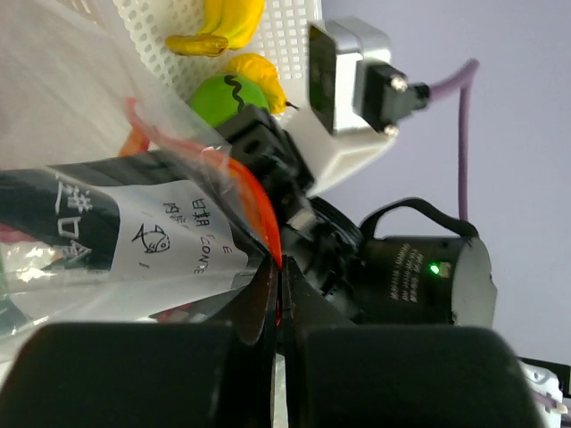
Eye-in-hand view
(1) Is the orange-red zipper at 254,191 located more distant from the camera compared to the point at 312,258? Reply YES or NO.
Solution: NO.
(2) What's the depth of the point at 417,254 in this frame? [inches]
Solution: 7 in.
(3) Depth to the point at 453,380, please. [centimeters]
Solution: 3 cm.
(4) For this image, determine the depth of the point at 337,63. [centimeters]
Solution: 15 cm.
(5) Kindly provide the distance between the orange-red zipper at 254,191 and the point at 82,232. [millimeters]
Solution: 70 mm.
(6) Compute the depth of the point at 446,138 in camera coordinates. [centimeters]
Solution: 65 cm.
